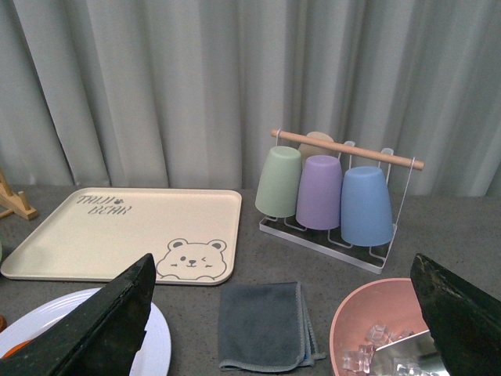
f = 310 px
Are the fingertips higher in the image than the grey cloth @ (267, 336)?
Yes.
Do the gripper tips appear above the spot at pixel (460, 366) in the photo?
Yes.
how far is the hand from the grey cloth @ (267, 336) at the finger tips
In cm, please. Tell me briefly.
The gap is 34.3 cm.
